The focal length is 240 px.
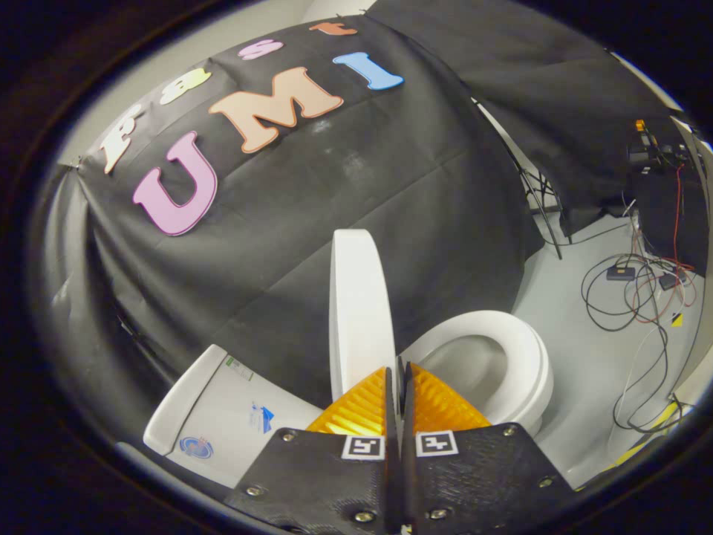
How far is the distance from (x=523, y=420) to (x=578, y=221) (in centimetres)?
119.4

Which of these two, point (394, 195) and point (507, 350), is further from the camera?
point (394, 195)

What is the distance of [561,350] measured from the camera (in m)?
0.529

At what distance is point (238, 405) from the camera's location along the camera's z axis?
0.306 metres

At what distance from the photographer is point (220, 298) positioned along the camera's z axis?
0.664 metres

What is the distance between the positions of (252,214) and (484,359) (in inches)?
28.21

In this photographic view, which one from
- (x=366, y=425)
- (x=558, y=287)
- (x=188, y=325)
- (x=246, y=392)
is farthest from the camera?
(x=558, y=287)

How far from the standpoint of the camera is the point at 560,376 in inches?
18.22

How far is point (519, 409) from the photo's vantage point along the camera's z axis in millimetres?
211

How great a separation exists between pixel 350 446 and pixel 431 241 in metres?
0.722

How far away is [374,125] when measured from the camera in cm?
66.7

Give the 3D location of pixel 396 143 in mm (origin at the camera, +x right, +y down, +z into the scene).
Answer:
(113, -459, 679)

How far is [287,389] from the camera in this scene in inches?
28.60

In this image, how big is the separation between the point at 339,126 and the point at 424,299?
0.699 meters

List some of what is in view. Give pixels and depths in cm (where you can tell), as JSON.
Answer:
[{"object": "toilet lid", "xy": [358, 308]}, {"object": "pale floor", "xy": [581, 356], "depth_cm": 44.9}, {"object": "toilet seat", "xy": [512, 356], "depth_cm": 28.4}, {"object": "toilet tank", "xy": [224, 417], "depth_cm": 25.5}]

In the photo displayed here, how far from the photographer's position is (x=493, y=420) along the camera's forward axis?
225 mm

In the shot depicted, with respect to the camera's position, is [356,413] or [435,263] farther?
[435,263]

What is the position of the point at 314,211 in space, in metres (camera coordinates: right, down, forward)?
(-0.124, -0.184, 0.678)
